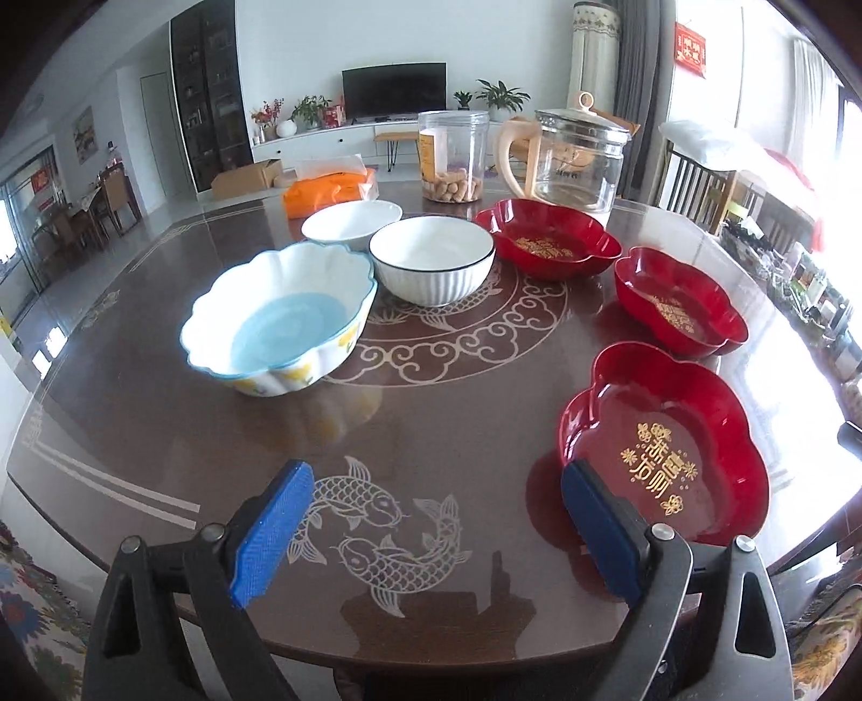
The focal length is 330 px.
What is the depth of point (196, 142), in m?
2.037
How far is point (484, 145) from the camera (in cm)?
43.7
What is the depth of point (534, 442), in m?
0.217
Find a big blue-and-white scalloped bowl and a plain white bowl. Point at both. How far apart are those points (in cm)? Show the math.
Big blue-and-white scalloped bowl: at (300, 268), depth ≈ 30.8 cm
Plain white bowl: at (432, 261), depth ≈ 31.8 cm
Difference across the image ≈ 13.4 cm
Depth difference = 31.8 - 30.8 = 1.0 cm
Total distance = sqrt(difference across the image^2 + depth difference^2) = sqrt(13.4^2 + 1.0^2) = 13.4 cm
